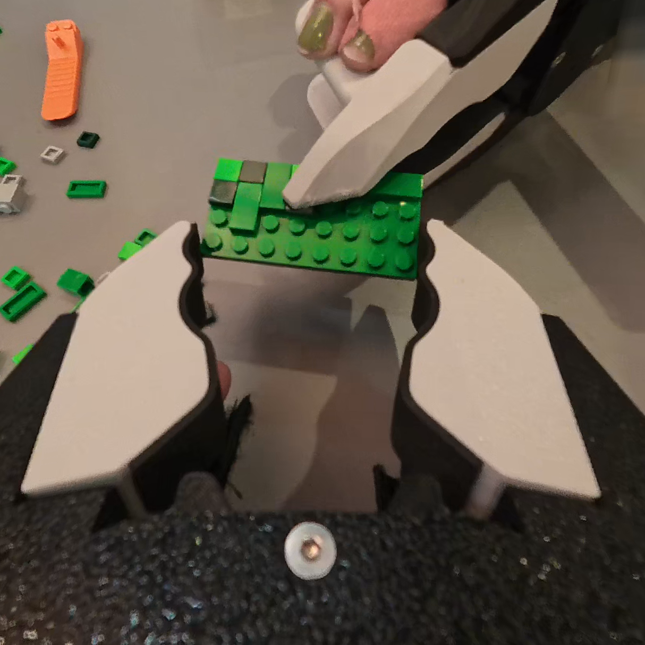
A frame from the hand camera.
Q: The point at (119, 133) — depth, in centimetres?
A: 19.9 cm or so.
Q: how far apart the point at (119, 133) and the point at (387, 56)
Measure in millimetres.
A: They're about 151 mm apart.
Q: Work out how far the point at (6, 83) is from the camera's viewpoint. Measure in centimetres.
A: Looks like 20.9 cm.
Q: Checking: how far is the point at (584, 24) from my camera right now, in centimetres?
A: I'd say 12.7 cm.
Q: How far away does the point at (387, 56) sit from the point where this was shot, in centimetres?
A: It's roughly 11.2 cm from the lens.
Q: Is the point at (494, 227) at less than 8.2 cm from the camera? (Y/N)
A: N
